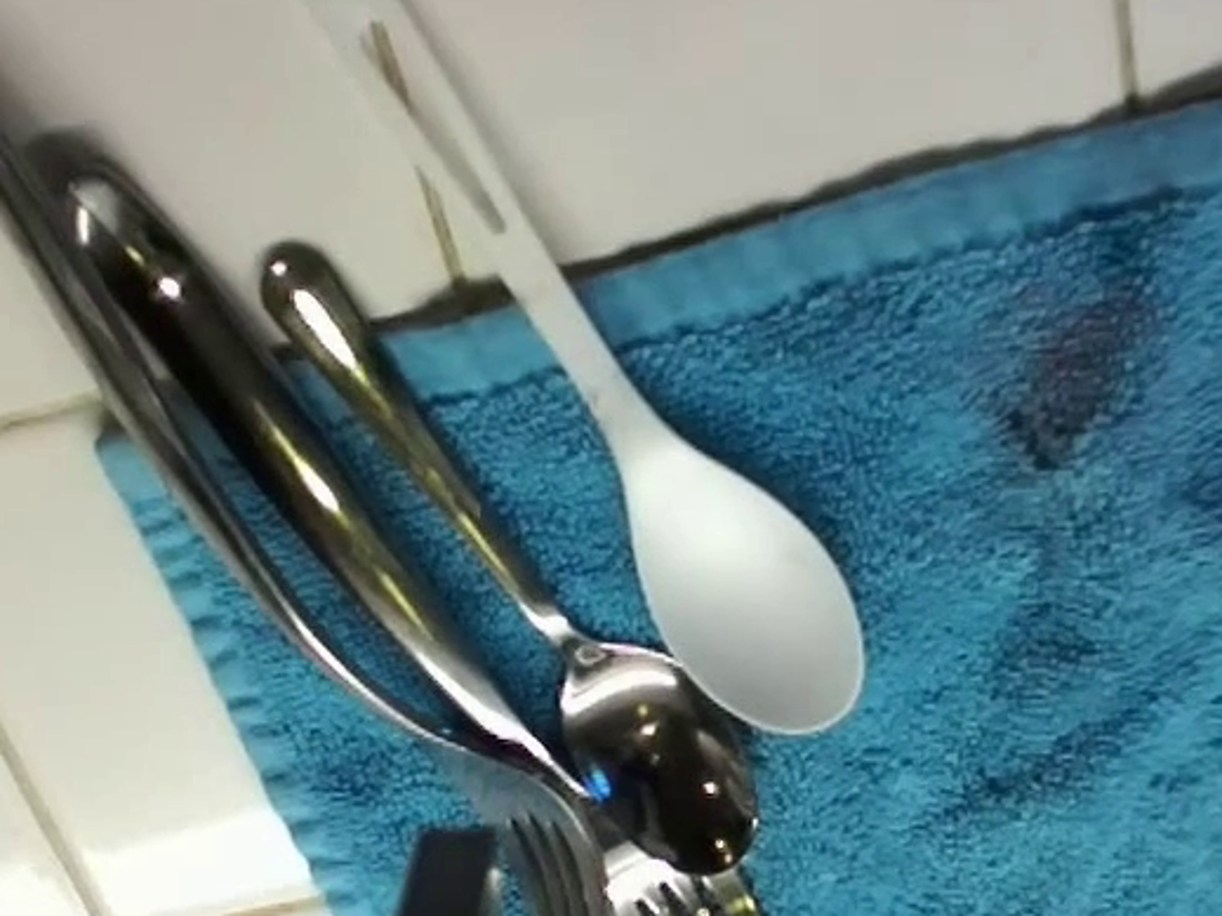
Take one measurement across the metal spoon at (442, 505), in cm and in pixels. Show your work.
Actual size ≈ 13.3 cm
Edges: (262, 299), (745, 853)
Apparent size = sqrt((745 - 262)^2 + (853 - 299)^2) = 735 px
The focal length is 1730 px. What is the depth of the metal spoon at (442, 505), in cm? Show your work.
Distance from the camera = focal length * actual size / apparent size = 1730 * 13.3 / 735 = 31.3 cm
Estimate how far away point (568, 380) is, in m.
0.29
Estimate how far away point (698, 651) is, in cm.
30.7
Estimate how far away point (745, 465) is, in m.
0.30
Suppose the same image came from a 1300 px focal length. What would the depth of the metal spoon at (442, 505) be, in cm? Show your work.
Distance from the camera = focal length * actual size / apparent size = 1300 * 13.3 / 735 = 23.5 cm
